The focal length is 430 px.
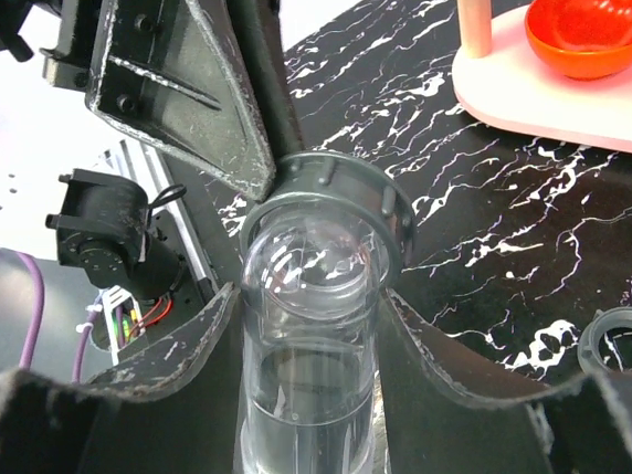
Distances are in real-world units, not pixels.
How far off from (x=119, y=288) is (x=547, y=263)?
454mm

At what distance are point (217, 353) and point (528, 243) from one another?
33.6 cm

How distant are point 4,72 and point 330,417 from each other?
632 mm

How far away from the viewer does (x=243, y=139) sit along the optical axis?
147 millimetres

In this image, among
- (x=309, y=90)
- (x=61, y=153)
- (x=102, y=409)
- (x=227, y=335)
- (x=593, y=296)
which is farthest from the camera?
(x=61, y=153)

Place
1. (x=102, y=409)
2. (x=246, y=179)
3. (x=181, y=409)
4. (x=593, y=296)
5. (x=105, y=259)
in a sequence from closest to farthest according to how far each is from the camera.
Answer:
(x=102, y=409), (x=181, y=409), (x=246, y=179), (x=593, y=296), (x=105, y=259)

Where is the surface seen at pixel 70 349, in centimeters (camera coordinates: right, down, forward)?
(-27.8, 12.8, 48.7)

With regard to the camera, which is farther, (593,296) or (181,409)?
(593,296)

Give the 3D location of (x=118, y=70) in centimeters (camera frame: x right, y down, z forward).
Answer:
(-7.4, -6.3, 16.2)

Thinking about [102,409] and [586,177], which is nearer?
[102,409]

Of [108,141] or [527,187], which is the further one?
[108,141]

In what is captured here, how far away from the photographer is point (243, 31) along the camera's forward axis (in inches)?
6.45

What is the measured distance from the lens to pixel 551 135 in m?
0.391

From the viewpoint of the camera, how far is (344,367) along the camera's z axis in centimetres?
14.4

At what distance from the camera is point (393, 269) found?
15.4cm

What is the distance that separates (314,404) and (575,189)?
0.337 metres

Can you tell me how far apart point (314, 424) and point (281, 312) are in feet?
0.142

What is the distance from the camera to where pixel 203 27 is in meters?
0.143

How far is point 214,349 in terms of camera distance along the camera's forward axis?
0.314ft

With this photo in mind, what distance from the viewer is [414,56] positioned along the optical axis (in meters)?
0.540

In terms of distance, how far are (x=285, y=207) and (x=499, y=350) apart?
0.845 feet

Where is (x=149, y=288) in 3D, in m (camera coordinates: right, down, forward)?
(-0.170, 0.053, 0.441)

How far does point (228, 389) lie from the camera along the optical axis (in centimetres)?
11.1
